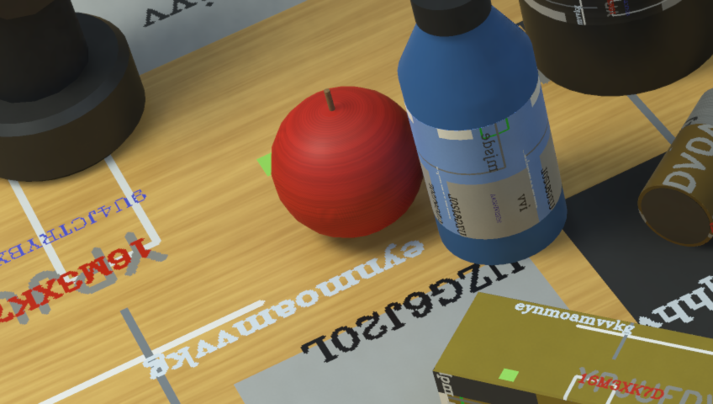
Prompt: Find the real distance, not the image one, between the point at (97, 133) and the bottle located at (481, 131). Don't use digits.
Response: Twenty-one centimetres.

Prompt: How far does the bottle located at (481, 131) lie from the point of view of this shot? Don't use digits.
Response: Ninety-five centimetres.

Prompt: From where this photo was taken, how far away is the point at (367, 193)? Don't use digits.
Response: Ninety-nine centimetres.

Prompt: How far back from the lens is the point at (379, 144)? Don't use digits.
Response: Ninety-nine centimetres.

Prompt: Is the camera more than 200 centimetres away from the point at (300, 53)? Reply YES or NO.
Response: NO.

